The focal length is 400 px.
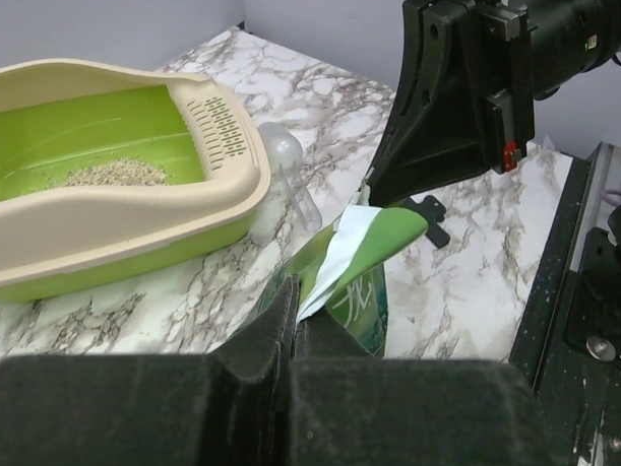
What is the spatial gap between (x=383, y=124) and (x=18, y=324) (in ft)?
1.86

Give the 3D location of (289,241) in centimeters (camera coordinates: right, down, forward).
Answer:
(-2.7, 1.0, 50.4)

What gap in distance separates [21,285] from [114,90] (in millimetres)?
286

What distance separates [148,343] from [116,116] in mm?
333

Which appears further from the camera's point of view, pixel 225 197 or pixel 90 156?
pixel 90 156

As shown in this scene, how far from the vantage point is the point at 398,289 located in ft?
1.53

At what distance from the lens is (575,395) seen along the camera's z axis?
400 mm

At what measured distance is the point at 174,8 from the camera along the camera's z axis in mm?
716

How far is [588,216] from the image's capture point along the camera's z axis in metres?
0.56

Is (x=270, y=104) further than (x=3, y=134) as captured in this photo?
Yes

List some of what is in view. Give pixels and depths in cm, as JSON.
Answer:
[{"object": "litter box", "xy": [124, 219], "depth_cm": 37.7}]

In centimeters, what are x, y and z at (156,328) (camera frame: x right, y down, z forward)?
(-16.5, 10.2, 42.4)

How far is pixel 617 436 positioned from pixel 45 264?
571mm

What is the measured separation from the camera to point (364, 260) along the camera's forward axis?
0.380 ft

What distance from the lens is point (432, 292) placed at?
1.533ft

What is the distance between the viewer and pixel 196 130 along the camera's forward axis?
0.50 metres

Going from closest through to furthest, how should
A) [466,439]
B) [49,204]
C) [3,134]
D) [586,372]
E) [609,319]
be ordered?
[466,439]
[49,204]
[586,372]
[609,319]
[3,134]

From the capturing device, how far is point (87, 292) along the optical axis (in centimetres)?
44.6
